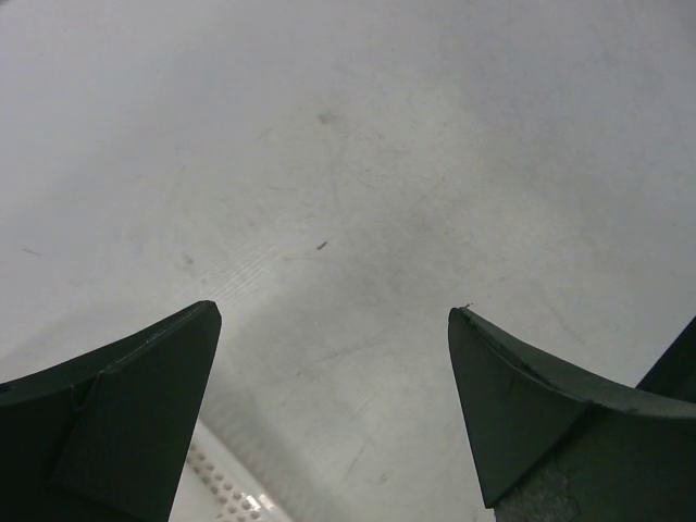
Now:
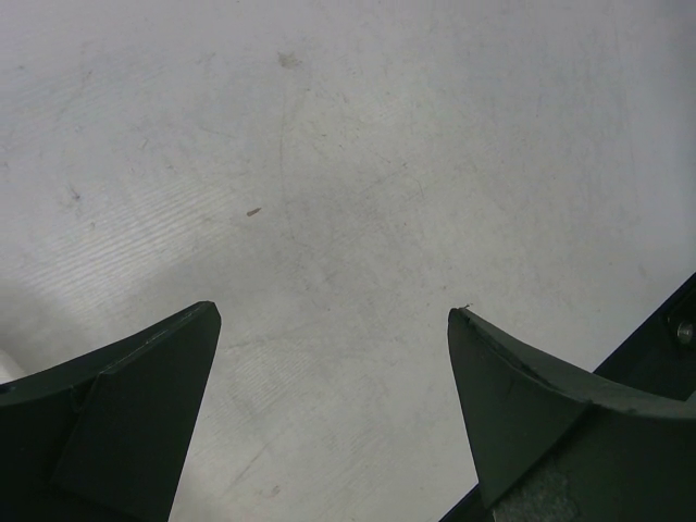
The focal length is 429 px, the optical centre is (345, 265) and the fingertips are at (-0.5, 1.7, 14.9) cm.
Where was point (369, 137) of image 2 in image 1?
[406, 162]
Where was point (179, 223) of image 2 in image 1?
[266, 266]
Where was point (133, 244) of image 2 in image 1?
[235, 289]
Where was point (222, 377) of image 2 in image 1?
[321, 385]
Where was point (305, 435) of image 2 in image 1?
[400, 427]
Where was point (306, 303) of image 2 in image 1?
[379, 313]
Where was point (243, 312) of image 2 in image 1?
[328, 329]
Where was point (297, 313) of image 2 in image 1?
[373, 323]
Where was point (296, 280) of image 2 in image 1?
[367, 295]
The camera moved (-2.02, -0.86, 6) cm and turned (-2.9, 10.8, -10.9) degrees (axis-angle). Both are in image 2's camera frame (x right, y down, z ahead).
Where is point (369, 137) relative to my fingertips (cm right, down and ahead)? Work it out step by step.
In image 1: (406, 162)
Lens distortion: small
With the camera's turn undone = (406, 162) rotated by (2.9, -10.8, 10.9) degrees = (346, 146)
Shift in x = 346 - 369 = -23 px
Pixels from centre = 346 - 345 = 1 px
Depth = (focal length * move right - pixels from centre * move ahead) / shift = (429 * (-2.02) - 1 * 6) / (-23) = (-866.58 - 6) / (-23) = -872.58 / (-23) = 37.9 cm
Right of the camera = (x - centre x) * depth / focal length = (369 - 345) * 37.9 / 429 = 2.1 cm
Down from the camera = (y - centre y) * depth / focal length = (137 - 265) * 37.9 / 429 = -11.3 cm
Offset = (right, down, depth) - fingertips = (2.1, -11.3, 37.9) - (-0.5, 1.7, 14.9) = (2.6, -13.0, 23.0) cm
If I closed now, would that point be between the fingertips? no
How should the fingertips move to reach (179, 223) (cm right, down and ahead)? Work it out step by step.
In image 1: (266, 266)
Lens distortion: small
With the camera's turn undone = (266, 266) rotated by (2.9, -10.8, 10.9) degrees = (182, 220)
Shift in x = 182 - 179 = 3 px, too small to triangulate
Estimated depth ≈ 32.3 cm
Right of the camera = (x - centre x) * depth / focal length = (179 - 345) * 32.3 / 429 = -12.5 cm
Down from the camera = (y - centre y) * depth / focal length = (223 - 265) * 32.3 / 429 = -3.2 cm
Offset = (right, down, depth) - fingertips = (-12.5, -3.2, 32.3) - (-0.5, 1.7, 14.9) = (-12.0, -4.9, 17.4) cm
If I closed now, would that point be between the fingertips? no
